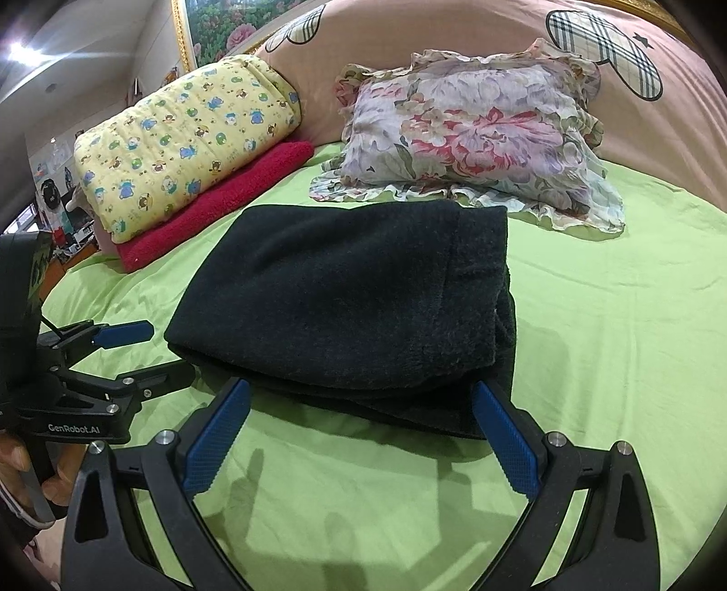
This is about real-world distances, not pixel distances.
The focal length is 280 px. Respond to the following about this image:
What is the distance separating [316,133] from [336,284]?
542 mm

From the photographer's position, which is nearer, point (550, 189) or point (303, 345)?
point (303, 345)

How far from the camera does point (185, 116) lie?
37.5 centimetres

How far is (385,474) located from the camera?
13.0 centimetres

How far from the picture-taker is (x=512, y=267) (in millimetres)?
216

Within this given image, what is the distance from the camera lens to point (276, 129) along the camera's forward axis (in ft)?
1.620

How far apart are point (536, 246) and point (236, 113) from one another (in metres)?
0.576

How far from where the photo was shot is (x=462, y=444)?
0.133 meters

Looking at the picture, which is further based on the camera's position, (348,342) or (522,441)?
(348,342)

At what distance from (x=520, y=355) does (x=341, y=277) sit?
4.90 inches

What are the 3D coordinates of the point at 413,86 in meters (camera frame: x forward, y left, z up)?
(0.309, -0.072, 0.310)

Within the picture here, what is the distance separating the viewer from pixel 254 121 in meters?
0.457

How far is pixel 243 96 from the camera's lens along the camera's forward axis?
0.434 m

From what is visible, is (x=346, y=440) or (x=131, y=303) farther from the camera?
(x=131, y=303)

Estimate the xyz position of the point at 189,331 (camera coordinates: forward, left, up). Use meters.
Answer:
(0.159, 0.115, -0.019)

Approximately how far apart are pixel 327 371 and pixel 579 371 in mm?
154

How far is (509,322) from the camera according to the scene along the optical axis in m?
0.118
